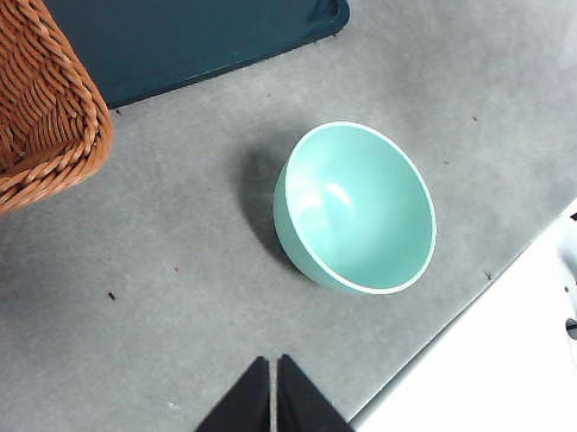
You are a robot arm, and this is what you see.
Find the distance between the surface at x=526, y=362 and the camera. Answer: 0.461 m
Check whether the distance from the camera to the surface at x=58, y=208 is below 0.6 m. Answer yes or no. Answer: Yes
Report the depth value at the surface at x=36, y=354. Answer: 0.281 m
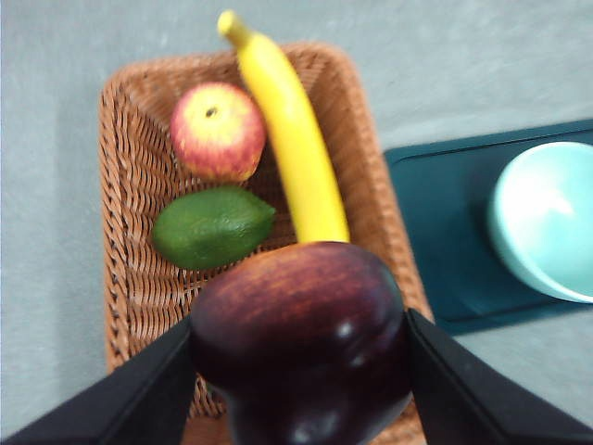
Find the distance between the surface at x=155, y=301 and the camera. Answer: 0.290 m
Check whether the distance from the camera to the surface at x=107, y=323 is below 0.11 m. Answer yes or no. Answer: No
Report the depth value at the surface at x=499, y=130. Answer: 0.394 m
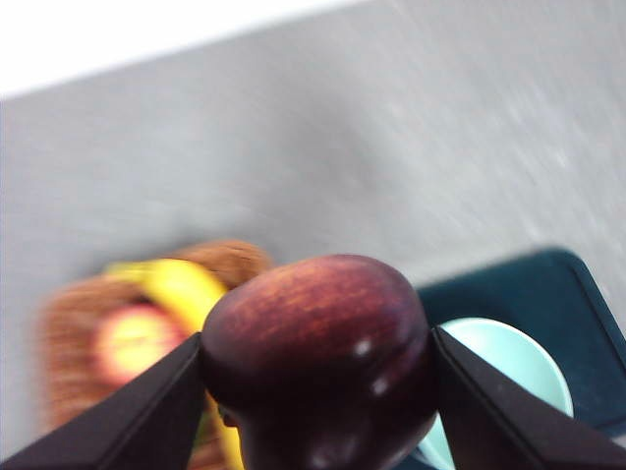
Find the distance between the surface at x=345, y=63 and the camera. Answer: 0.520 m
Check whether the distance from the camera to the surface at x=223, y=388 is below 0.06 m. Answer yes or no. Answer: No
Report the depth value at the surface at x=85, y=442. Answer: 0.074 m
